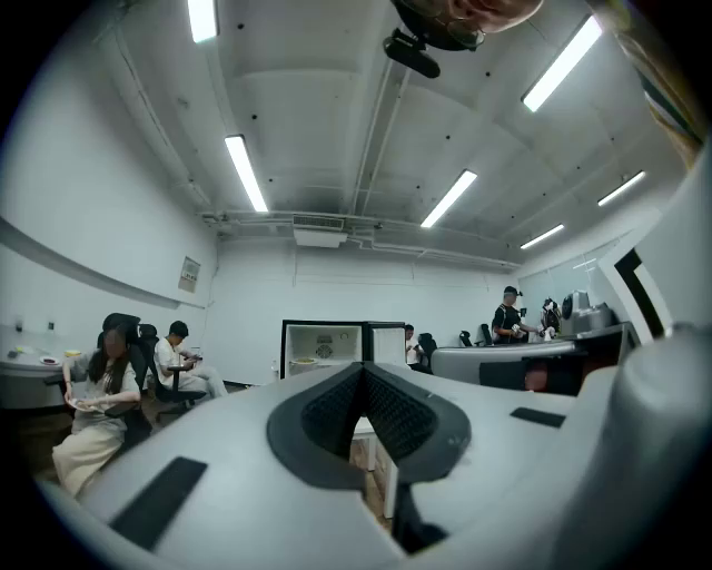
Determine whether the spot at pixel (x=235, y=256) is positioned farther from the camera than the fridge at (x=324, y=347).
Yes.
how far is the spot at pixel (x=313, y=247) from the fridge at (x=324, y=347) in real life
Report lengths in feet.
Around 9.0 ft.
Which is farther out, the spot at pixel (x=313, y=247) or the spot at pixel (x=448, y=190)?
The spot at pixel (x=313, y=247).
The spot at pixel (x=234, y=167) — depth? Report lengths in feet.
Around 5.8 ft.
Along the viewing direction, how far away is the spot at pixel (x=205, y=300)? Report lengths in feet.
Around 8.3 ft.
